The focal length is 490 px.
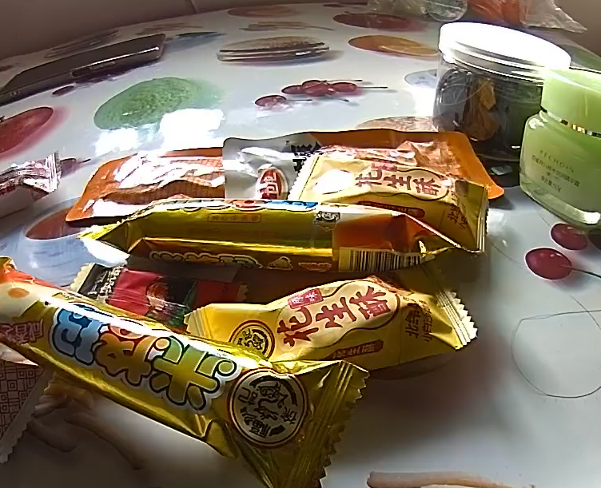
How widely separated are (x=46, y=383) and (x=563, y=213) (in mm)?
215

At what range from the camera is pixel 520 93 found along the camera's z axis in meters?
0.219

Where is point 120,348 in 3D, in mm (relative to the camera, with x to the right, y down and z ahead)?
(-45, 24, 114)

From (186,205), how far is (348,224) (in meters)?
0.057

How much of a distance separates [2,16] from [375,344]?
0.666 meters

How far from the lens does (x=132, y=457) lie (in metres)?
0.122

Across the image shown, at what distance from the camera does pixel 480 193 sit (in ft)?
0.632

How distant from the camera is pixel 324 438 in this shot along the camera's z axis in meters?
0.107

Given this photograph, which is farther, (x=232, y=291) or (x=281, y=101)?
(x=281, y=101)

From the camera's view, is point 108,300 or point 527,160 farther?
point 527,160

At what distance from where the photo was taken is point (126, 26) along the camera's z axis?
1.825 ft

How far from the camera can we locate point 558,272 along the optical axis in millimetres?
175

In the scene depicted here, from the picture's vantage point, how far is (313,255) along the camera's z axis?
16.0 cm

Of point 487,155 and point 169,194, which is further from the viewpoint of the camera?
point 487,155

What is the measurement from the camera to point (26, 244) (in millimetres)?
203

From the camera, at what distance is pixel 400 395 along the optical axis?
135 millimetres

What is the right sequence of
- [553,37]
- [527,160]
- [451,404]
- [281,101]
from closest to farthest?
1. [451,404]
2. [527,160]
3. [281,101]
4. [553,37]

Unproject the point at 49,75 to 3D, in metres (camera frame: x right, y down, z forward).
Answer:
(-0.227, -0.169, 0.398)

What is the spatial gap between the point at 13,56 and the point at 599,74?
65.1 centimetres

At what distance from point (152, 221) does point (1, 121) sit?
0.278 m

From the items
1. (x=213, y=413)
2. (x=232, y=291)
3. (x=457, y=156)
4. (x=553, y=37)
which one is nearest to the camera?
(x=213, y=413)

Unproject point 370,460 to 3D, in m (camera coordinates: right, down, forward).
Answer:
(0.018, 0.057, 0.120)

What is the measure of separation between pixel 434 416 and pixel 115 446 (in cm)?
9.3
